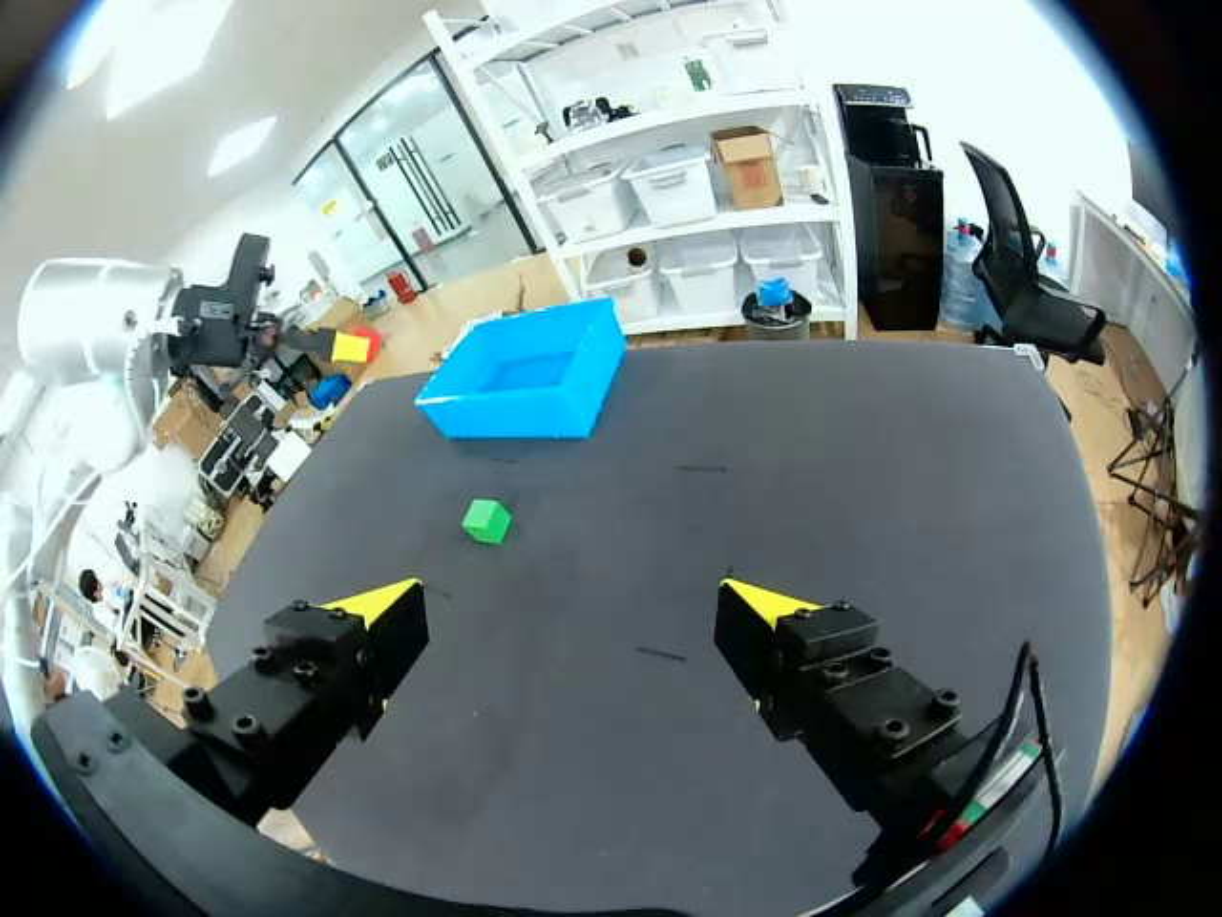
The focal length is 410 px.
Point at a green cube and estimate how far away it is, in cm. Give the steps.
Pixel: (487, 516)
Opposite edges: (466, 511), (509, 532)
Span in pixels = sqrt((509 - 466)^2 + (532 - 511)^2) = 48 px
Actual span ≈ 4.5 cm
Distance from the camera = focal length * actual span / span in pixels = 410 * 4.5 / 48 = 38.4 cm
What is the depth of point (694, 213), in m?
1.140
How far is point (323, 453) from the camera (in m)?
0.659
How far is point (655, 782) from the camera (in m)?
0.184
